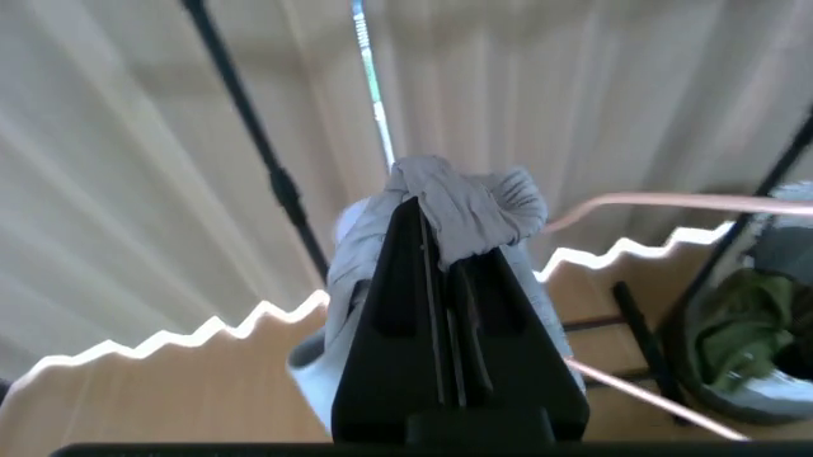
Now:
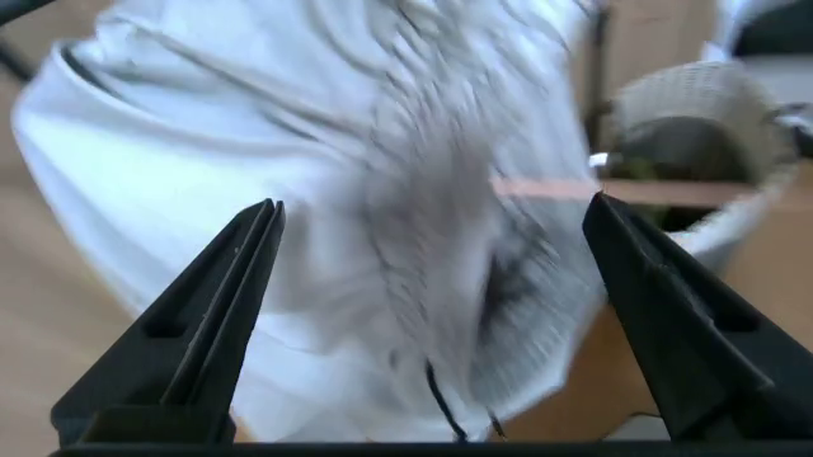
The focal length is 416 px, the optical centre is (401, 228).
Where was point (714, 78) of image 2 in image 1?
out of view
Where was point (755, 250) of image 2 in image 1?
out of view
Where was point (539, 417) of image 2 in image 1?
out of view
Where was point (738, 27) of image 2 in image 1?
out of view
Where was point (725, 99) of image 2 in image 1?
out of view
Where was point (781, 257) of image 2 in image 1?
out of view
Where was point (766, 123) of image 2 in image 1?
out of view
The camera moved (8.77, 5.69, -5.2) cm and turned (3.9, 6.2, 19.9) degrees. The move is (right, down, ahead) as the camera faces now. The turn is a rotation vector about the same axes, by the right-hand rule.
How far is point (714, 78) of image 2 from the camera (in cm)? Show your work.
Same point in image 1: out of view, so can't triangulate
Estimated depth ~ 97.6 cm
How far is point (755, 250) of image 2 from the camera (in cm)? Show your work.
Same point in image 1: out of view, so can't triangulate
Estimated depth ~ 109.5 cm
